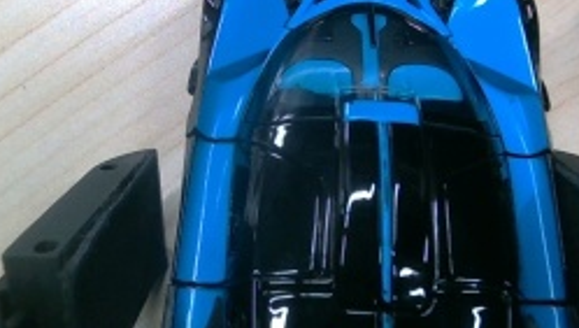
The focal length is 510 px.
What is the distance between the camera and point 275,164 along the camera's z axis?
0.250 ft

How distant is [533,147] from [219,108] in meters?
0.051

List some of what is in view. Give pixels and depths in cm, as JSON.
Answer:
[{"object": "blue toy car", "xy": [373, 184], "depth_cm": 7.3}]

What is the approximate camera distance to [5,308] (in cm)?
6.2

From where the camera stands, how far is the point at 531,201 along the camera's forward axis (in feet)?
0.252

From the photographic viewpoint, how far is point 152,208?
0.086 meters

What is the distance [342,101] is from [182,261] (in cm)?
3.4

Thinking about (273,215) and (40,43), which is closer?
(273,215)

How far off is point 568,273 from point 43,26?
0.422 ft

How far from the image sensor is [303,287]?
69mm

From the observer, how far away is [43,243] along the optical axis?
64 millimetres

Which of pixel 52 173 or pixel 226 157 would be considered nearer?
pixel 226 157

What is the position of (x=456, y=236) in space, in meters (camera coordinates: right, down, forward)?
(0.024, 0.010, 0.072)

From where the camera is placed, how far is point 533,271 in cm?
7.3

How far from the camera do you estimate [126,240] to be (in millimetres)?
77

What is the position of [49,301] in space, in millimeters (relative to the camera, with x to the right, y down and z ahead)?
(-29, 17, 62)

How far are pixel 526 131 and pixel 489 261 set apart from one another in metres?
0.023
